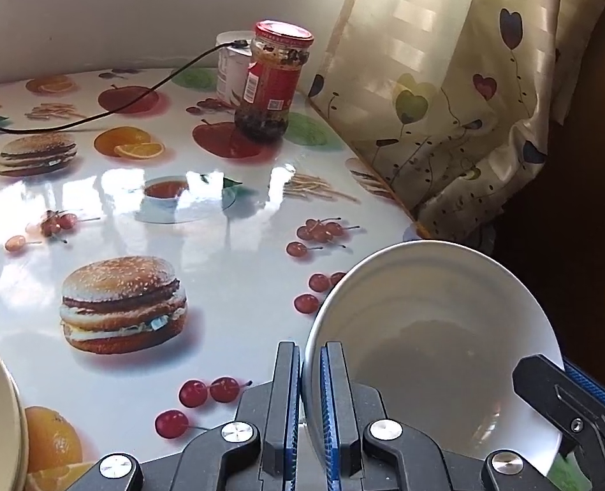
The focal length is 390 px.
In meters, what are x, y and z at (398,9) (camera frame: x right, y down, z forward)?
(0.136, -0.339, 0.478)

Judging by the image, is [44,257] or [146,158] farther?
[146,158]

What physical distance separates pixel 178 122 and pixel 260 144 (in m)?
0.105

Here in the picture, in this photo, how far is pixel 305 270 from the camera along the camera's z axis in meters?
0.331

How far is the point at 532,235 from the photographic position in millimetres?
903

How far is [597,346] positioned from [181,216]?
1003 mm

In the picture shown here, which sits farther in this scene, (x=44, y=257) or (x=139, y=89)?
(x=139, y=89)

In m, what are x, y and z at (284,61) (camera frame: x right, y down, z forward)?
(-0.020, -0.196, 0.385)

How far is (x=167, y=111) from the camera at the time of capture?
454 mm

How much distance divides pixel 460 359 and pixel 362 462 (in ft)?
0.334

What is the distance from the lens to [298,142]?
477mm

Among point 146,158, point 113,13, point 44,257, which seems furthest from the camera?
point 113,13

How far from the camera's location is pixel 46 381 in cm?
20.1

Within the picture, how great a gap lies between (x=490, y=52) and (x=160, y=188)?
558 millimetres

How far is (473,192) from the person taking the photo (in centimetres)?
58.0

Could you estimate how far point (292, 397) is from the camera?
0.306 feet

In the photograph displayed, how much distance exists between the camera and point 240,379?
0.811ft
